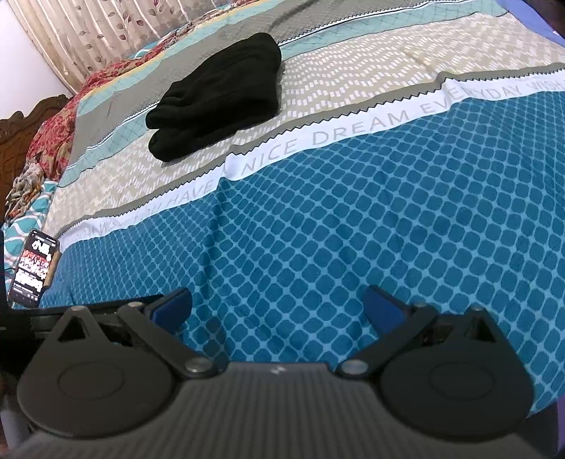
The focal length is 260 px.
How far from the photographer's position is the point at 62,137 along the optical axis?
68.6 centimetres

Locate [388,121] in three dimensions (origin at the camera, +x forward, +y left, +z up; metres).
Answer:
(0.195, -0.094, 0.088)

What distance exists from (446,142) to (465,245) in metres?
0.080

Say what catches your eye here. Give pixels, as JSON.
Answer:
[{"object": "wooden headboard", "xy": [21, 123]}]

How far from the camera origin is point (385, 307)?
0.098 meters

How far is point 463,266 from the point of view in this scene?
0.370ft

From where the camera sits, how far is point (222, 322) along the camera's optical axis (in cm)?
14.8

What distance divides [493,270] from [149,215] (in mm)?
312

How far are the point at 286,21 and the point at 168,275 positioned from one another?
582mm

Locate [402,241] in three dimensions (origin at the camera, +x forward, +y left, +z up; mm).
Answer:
(135, -69, -8)

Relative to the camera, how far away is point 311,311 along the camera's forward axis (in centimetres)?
13.3

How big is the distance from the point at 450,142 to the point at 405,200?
63 millimetres

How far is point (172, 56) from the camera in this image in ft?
2.009

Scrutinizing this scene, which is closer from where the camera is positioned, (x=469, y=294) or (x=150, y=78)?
(x=469, y=294)

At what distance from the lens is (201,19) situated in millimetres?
789

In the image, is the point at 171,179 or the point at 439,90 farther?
the point at 171,179

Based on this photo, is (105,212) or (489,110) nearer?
(489,110)

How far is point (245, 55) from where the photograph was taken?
298mm
